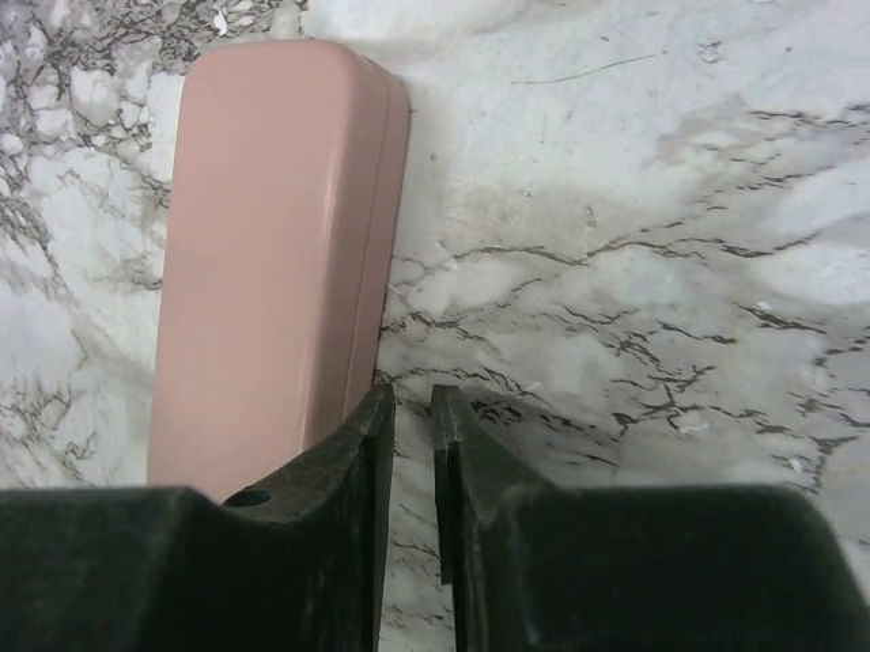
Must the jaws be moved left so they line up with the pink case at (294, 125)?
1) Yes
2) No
1
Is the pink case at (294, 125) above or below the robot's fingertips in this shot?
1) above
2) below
1
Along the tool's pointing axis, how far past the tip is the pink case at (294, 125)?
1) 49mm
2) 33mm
1
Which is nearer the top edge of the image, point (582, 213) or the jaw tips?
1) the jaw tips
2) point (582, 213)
2
